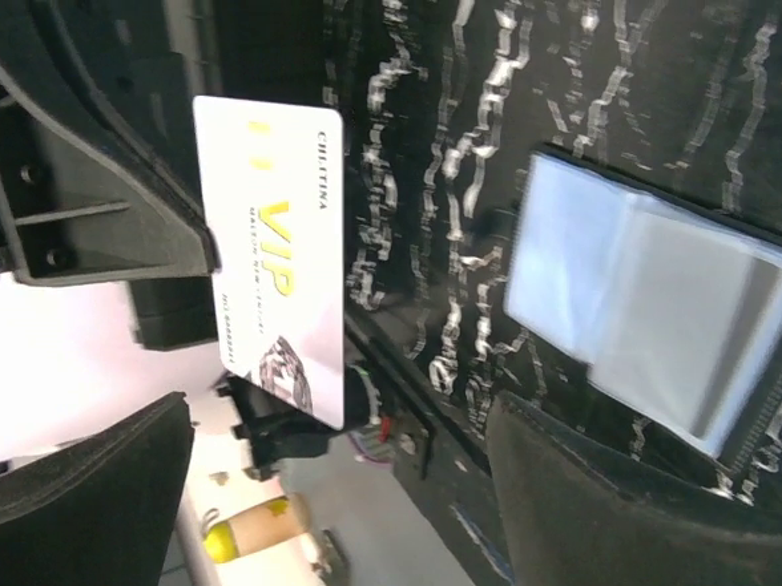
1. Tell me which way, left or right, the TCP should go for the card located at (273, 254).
left
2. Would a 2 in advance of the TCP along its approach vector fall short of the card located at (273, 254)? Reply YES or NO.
NO
